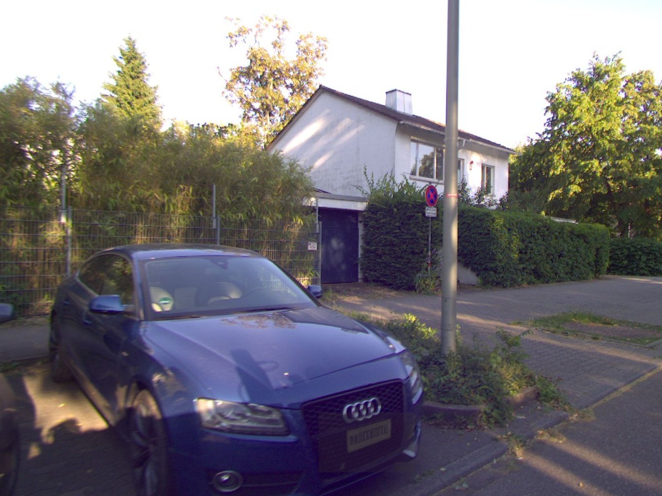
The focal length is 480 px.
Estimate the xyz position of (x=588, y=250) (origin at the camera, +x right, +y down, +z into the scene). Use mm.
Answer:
(10684, 102, 19271)

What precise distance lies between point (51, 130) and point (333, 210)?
8271 mm

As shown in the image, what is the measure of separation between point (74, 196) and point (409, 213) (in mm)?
8346

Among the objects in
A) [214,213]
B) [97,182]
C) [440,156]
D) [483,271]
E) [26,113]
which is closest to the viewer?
[26,113]

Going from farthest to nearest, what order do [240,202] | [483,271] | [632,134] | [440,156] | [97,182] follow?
[632,134]
[440,156]
[483,271]
[240,202]
[97,182]

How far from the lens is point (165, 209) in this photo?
8790mm

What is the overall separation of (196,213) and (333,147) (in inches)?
492

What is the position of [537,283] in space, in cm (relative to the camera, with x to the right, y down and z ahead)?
(703, 117, 1591)

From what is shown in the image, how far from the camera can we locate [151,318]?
16.7 ft

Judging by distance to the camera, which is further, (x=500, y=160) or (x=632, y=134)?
(x=632, y=134)

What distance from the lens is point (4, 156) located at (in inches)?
294

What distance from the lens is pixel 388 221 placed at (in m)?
14.0

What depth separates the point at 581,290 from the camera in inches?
555

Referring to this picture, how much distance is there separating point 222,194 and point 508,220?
366 inches

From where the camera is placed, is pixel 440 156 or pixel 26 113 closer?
pixel 26 113

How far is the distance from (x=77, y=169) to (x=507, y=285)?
482 inches

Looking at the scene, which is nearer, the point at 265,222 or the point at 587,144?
the point at 265,222

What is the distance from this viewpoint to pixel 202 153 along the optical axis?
9.34 metres

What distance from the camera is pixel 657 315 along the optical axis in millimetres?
9717

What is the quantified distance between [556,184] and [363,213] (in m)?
20.3

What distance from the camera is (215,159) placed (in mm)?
9860

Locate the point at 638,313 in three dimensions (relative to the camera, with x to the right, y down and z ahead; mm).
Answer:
(6543, 1343, 9840)

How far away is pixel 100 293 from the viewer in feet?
13.6
